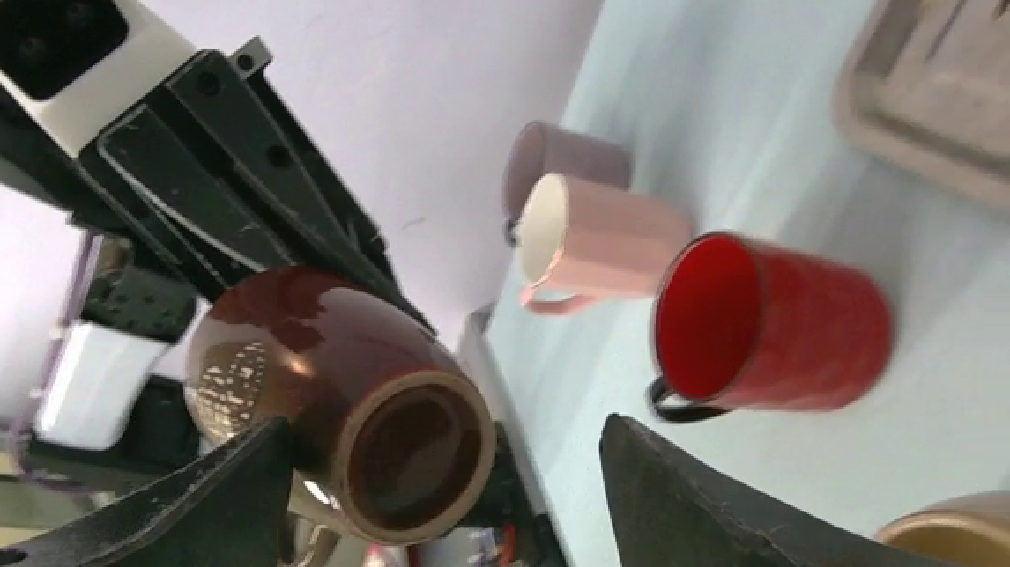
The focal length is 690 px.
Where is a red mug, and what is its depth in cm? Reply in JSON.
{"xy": [765, 326], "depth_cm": 31.1}
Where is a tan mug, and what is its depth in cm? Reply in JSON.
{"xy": [965, 530], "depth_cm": 20.9}
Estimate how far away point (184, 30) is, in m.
0.716
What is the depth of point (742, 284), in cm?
38.6
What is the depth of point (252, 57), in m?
0.248
